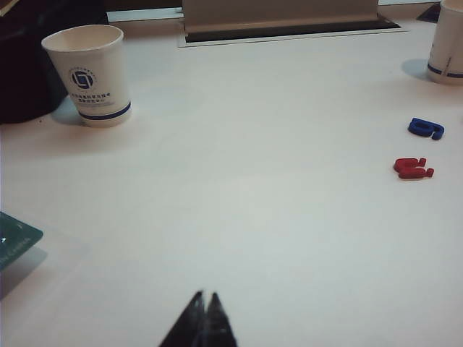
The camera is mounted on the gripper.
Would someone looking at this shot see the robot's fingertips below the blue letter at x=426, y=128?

yep

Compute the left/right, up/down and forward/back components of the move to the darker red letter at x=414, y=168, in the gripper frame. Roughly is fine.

159 millimeters right / 54 millimeters down / 187 millimeters forward

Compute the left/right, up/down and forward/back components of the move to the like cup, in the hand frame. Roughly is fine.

132 millimeters left / 14 millimeters up / 247 millimeters forward

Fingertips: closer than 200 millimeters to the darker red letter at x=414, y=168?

nope

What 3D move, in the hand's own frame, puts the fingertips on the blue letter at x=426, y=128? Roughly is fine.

198 millimeters right / 42 millimeters down / 253 millimeters forward

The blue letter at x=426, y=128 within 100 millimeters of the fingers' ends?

nope

